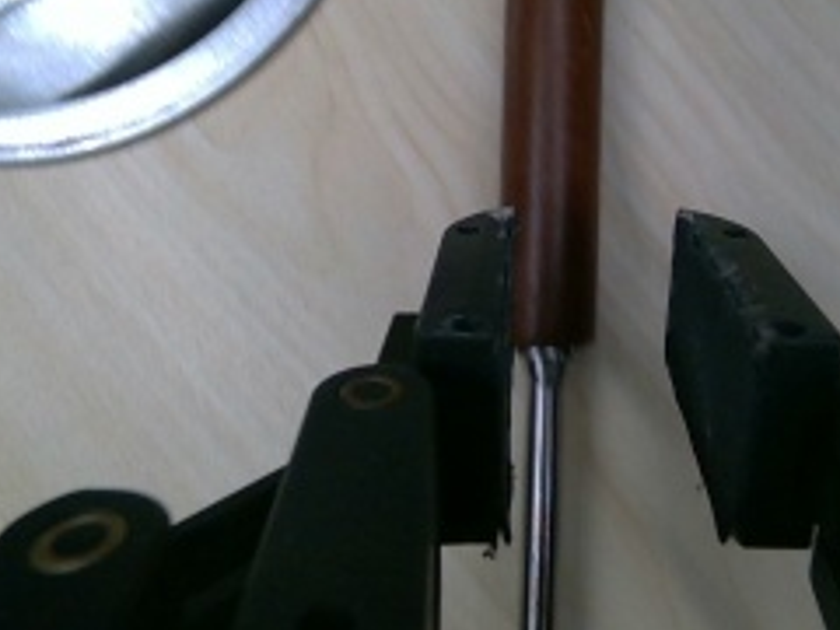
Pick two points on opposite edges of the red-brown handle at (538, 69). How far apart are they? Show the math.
Physical span ≈ 1.7 cm
Edges: (504, 68), (599, 71)
Apparent span = √((599 − 504)² + (71 − 68)²) = 95 px
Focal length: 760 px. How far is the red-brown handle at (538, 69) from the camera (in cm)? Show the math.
Distance = focal length × physical span ÷ apparent span = 760 × 1.7 ÷ 95 = 13.6 cm
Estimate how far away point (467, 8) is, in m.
0.15
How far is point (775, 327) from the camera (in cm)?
7.2
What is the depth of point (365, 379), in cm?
7.1
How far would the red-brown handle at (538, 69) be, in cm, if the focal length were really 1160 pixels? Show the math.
Distance = focal length × physical span ÷ apparent span = 1160 × 1.7 ÷ 95 = 20.8 cm
